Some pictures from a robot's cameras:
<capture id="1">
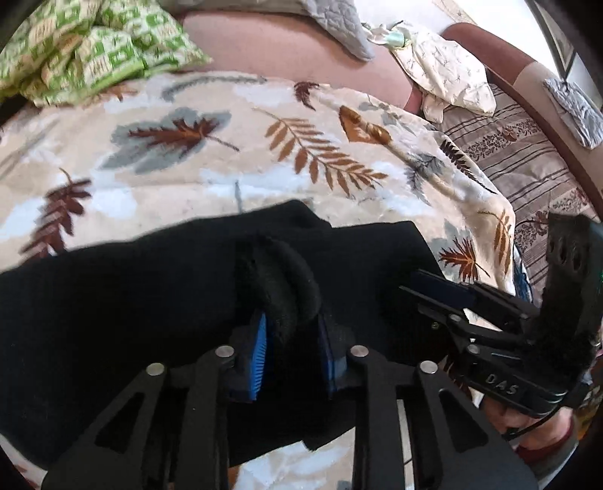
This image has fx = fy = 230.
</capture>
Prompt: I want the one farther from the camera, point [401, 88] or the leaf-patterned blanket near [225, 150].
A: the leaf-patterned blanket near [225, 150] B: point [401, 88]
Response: B

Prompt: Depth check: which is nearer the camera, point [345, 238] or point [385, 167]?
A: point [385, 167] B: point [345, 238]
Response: B

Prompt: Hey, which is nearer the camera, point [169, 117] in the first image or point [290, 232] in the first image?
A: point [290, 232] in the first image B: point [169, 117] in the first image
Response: A

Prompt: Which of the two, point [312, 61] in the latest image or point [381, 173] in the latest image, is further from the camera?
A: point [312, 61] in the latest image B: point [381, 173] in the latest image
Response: A

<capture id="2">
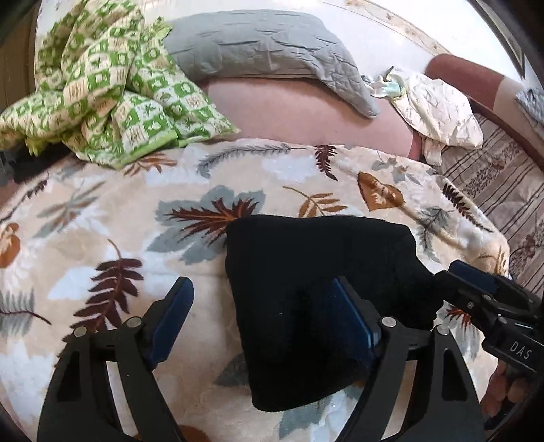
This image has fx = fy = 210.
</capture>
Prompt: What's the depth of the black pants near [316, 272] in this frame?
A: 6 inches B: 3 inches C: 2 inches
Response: A

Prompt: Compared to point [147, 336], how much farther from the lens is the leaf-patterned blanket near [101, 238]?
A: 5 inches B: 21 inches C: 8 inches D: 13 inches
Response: A

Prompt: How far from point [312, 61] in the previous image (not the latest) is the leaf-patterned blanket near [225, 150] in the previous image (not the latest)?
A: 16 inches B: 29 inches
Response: A

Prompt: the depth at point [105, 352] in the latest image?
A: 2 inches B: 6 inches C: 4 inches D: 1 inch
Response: A

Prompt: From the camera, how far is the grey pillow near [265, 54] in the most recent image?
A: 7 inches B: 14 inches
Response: B

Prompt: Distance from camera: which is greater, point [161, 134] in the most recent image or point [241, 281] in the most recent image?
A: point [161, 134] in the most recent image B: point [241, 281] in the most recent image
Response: A

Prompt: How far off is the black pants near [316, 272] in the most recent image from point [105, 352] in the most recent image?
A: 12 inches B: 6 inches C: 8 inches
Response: B

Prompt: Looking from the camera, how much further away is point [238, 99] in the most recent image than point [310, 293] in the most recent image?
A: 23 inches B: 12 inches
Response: B

